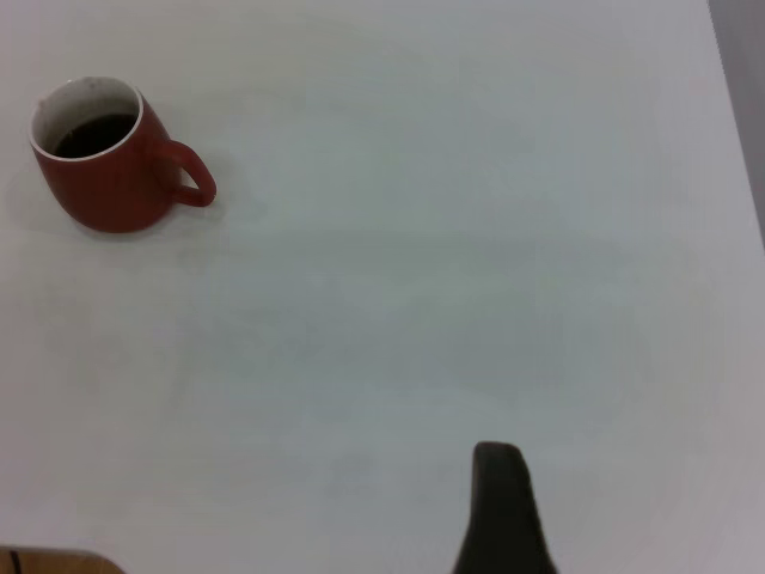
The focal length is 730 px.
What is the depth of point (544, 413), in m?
0.494
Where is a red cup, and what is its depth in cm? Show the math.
Pixel: (115, 173)
Edges: (63, 209), (159, 120)
Apparent size = sqrt((159 - 63)^2 + (209 - 120)^2) = 131 px
Physical size: about 9.7 cm
Distance = focal length * physical size / apparent size = 730 * 9.7 / 131 = 54.1 cm
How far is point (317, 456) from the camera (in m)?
0.481
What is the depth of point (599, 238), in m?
0.564
